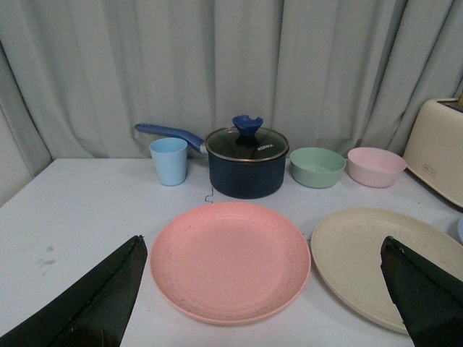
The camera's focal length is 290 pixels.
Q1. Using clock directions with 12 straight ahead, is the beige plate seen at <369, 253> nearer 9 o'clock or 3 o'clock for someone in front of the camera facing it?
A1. 9 o'clock.

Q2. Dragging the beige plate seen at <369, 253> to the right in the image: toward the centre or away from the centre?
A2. Away from the centre.

